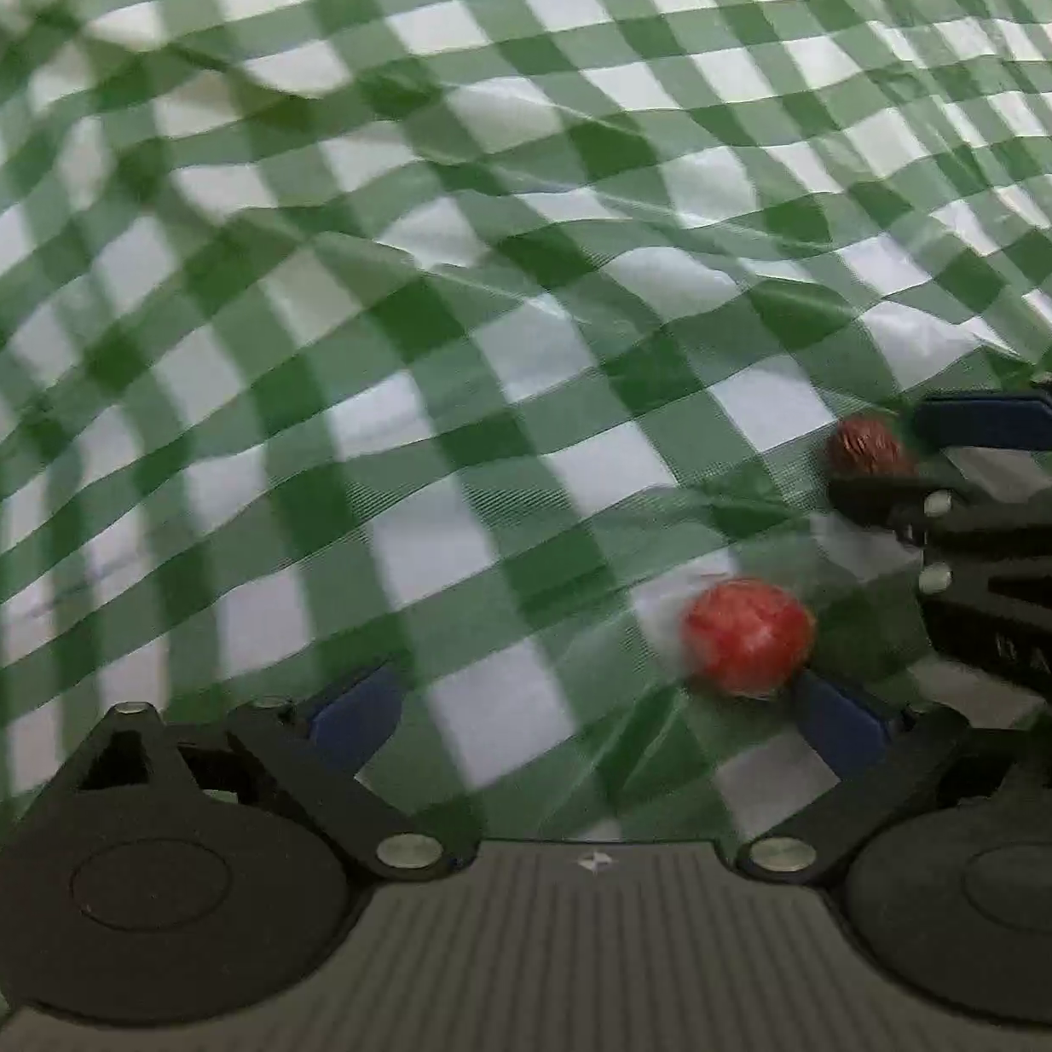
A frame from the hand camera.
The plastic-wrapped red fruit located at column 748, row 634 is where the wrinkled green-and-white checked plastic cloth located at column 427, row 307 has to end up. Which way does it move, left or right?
Right
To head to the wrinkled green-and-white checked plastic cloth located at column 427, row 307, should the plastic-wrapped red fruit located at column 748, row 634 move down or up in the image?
Up
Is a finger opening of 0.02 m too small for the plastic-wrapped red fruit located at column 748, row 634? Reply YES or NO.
YES
